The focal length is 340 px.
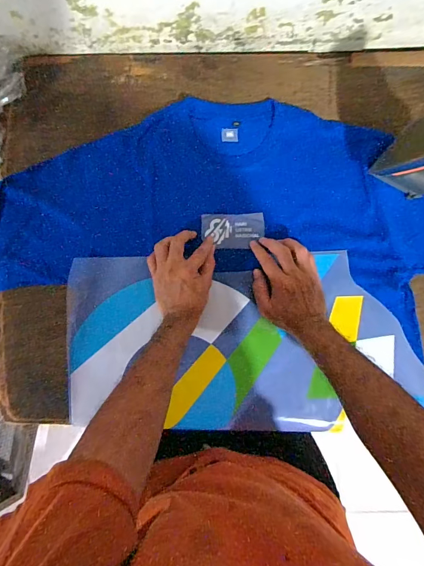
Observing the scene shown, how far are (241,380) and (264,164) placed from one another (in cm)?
36.2

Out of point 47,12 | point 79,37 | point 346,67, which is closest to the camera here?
point 47,12

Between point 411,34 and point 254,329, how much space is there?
0.561 metres

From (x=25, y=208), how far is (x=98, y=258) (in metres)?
0.146

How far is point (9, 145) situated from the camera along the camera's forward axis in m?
0.560

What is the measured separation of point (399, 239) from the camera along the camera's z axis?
0.577m

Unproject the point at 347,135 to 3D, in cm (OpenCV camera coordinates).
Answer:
(22.3, -24.4, 56.2)

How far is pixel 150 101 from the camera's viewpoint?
563mm

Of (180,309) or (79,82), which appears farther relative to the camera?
(79,82)

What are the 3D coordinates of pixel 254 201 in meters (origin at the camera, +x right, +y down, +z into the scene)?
(0.072, -0.142, 0.587)

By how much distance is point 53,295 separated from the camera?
1.749 ft

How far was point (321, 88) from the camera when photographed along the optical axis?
58.1 cm

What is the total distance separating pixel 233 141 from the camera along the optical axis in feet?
1.864

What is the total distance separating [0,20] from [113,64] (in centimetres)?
17.4

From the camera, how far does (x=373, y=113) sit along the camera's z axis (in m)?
0.572

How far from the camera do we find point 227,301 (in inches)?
22.19

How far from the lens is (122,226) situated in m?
0.559

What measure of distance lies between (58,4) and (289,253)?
50.2 cm

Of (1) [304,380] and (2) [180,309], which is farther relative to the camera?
(1) [304,380]

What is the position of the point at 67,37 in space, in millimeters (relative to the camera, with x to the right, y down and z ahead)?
(-240, -407, 528)

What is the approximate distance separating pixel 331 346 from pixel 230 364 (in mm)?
162

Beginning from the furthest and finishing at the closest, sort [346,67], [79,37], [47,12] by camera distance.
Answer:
1. [346,67]
2. [79,37]
3. [47,12]
